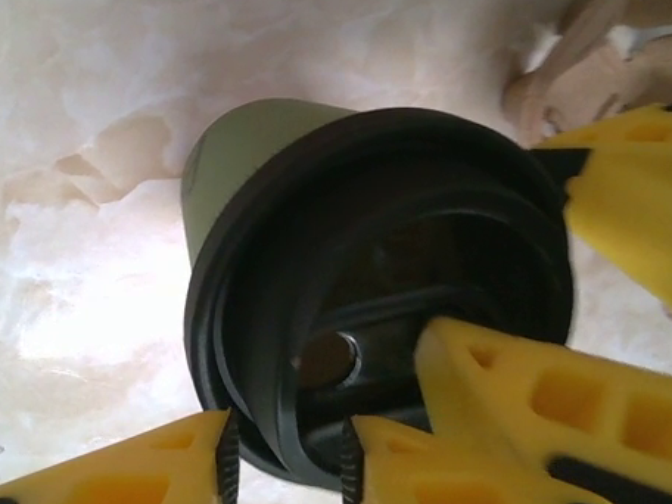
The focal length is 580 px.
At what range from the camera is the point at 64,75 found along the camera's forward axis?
178 millimetres

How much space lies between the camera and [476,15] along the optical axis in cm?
22.6

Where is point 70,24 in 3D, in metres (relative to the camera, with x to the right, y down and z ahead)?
(-0.084, -0.072, 0.173)

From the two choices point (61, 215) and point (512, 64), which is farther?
point (512, 64)

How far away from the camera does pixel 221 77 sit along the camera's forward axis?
19.8 cm

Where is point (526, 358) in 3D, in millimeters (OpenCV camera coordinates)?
(32, 18, 100)

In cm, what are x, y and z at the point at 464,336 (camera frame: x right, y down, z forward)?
(2.3, 1.5, 10.8)

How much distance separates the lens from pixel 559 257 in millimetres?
117

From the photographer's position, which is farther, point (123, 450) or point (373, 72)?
point (373, 72)

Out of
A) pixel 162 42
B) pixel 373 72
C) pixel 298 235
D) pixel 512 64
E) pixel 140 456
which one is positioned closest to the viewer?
pixel 140 456

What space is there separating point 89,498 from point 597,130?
0.467 feet

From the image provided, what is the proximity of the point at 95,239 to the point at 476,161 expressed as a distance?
14.4 centimetres

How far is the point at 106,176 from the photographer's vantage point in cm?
19.6

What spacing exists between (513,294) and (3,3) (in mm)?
165

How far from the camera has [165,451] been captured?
7.6 cm

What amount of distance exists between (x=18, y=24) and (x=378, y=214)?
0.141m

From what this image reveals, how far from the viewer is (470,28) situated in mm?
227

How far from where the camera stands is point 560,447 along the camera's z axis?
0.086m

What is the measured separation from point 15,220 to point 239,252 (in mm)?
126

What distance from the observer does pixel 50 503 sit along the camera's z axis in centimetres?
6.3

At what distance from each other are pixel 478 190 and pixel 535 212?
1.5cm

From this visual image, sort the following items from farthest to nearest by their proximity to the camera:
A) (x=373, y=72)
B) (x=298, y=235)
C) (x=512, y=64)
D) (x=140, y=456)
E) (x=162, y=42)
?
(x=512, y=64), (x=373, y=72), (x=162, y=42), (x=298, y=235), (x=140, y=456)
